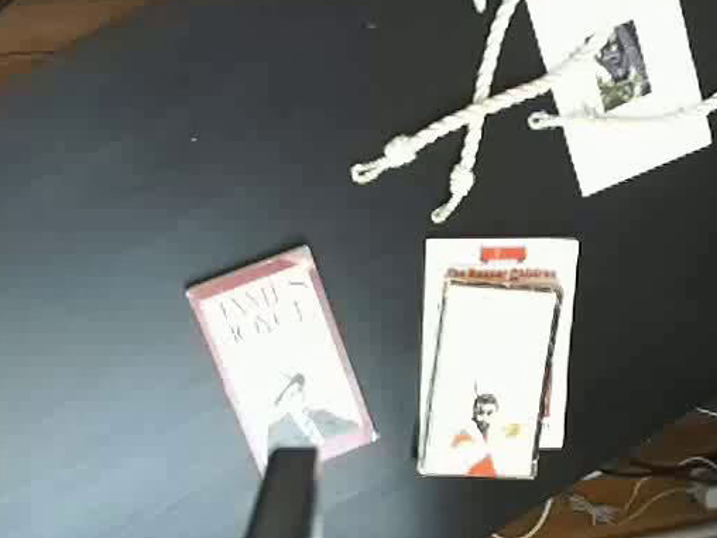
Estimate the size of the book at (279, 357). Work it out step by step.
Real size ≈ 16.6 cm
Opposite edges: (246, 267), (312, 445)
Size in pixels = √((312 − 246)² + (445 − 267)²) = 190 px
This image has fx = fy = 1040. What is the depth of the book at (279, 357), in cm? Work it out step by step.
Distance from the camera = focal length × real size ÷ size in pixels = 1040 × 16.6 ÷ 190 = 90.9 cm
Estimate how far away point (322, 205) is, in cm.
85.4
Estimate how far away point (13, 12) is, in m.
1.169
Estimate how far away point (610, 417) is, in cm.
97.5
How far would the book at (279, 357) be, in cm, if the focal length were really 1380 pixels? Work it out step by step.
Distance from the camera = focal length × real size ÷ size in pixels = 1380 × 16.6 ÷ 190 = 120.6 cm
